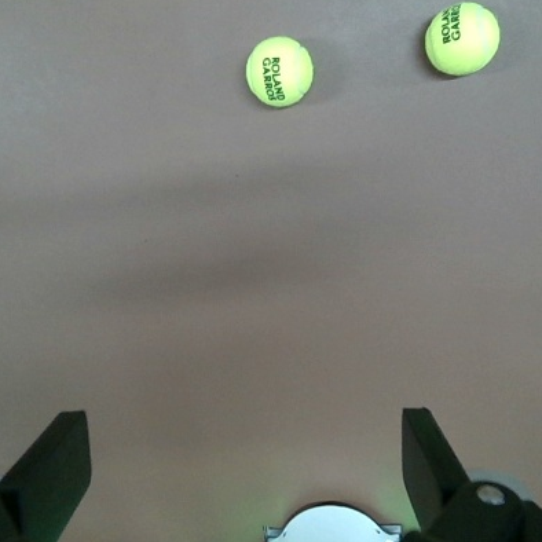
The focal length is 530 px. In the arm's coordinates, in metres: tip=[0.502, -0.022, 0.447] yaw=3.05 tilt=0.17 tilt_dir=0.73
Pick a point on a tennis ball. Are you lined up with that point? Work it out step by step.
Tennis ball: at (462, 36)
Going straight down, the gripper lands at: (315, 181)
Offset right in the image ≈ 0.139 m
Offset up in the image ≈ 0.146 m
Image right, in the arm's axes = (cos(yaw), sin(yaw)) = (cos(3.05), sin(3.05)) = (-0.996, 0.091)
Image up, in the arm's axes = (-sin(yaw), cos(yaw)) = (-0.091, -0.996)
Move = offset right × image right + offset up × image up = 0.139 × (-0.996, 0.091) + 0.146 × (-0.091, -0.996) = (-0.152, -0.133) m
New position = tip + move = (0.502, -0.022) + (-0.152, -0.133) = (0.350, -0.155) m
Distance to move = √((-0.152)² + (-0.133)²) = 0.202 m
Lined up (within 0.02 m)? 0.202 ≥ 0.02, so no
